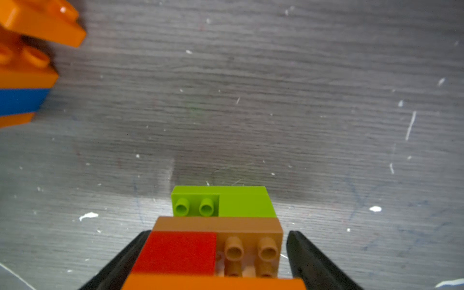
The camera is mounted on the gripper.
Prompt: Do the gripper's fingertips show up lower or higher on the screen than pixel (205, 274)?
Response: Higher.

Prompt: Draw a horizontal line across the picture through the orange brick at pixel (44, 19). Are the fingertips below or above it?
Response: Below.

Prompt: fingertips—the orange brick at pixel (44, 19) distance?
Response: Approximately 0.13 metres.

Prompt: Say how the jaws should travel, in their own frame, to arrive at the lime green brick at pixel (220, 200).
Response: Left: 0.00 metres / up: 0.02 metres / forward: 0.01 metres.

